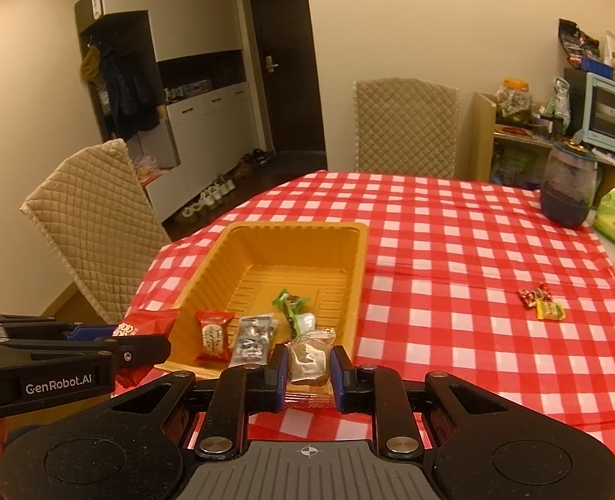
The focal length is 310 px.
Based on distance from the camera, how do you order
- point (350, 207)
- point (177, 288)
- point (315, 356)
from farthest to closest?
point (350, 207), point (177, 288), point (315, 356)

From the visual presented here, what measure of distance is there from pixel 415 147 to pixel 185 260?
1.052 metres

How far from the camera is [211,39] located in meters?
2.326

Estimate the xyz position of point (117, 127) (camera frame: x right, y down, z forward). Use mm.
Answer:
(-1340, -899, 1841)

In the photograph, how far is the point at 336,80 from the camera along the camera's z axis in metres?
1.394

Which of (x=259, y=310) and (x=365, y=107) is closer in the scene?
(x=259, y=310)

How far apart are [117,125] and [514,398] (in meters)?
2.455

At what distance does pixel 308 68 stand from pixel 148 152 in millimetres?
1756

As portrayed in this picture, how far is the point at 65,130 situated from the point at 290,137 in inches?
91.69

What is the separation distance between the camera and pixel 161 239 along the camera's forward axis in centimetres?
109.1

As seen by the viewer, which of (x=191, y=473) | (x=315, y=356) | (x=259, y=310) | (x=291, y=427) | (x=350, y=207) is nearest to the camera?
(x=191, y=473)

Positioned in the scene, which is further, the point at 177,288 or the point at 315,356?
the point at 177,288

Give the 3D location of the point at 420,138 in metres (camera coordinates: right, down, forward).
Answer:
(0.464, -0.465, 1.199)

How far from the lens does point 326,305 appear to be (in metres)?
0.418

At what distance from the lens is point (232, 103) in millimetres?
2790

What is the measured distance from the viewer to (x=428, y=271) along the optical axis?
0.448m

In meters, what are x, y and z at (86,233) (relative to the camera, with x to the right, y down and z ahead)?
(-0.666, -0.065, 0.791)

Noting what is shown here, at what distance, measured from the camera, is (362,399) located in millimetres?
91

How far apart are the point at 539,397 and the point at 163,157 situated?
2565 mm

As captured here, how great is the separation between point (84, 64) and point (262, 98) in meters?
1.933

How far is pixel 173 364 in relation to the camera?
0.940ft

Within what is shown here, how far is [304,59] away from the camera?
279.5 cm

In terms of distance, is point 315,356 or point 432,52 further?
point 432,52
